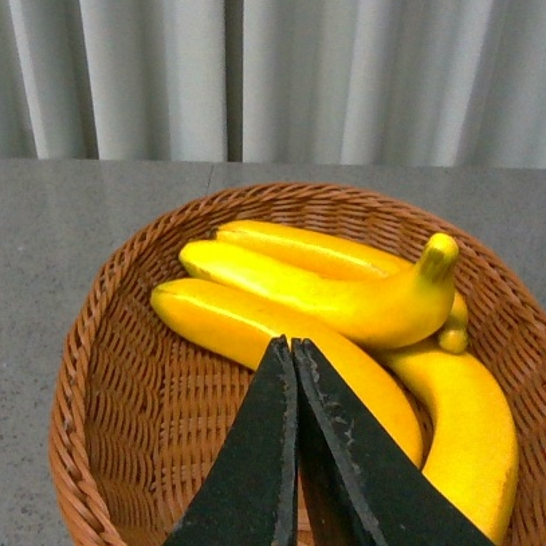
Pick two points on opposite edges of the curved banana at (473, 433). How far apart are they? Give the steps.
Physical size ≈ 4.5 cm
Edges: (429, 452), (512, 418)
Size in pixels = √((512 − 429)² + (452 − 418)²) = 90 px
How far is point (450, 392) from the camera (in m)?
0.28
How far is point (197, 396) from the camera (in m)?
0.32
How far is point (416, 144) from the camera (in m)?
0.66
